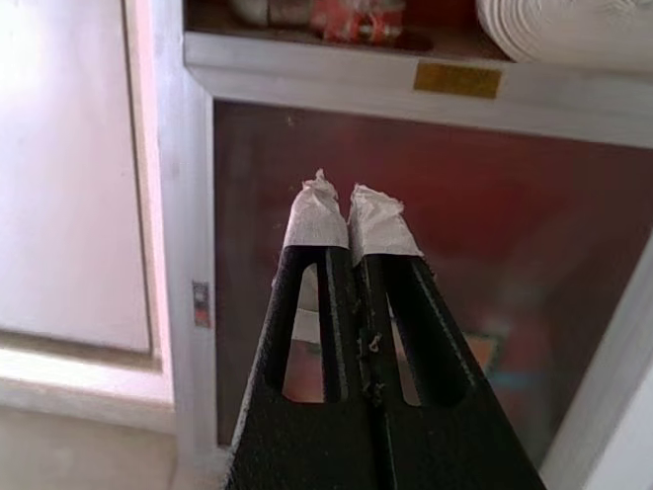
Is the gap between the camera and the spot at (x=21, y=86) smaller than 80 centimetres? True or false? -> false
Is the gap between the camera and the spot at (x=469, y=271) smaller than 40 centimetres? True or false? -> false
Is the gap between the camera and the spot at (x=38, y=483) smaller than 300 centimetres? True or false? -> true
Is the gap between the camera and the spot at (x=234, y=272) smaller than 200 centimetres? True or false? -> true
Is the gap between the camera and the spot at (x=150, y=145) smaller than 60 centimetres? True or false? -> false
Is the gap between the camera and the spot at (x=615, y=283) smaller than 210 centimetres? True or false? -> true
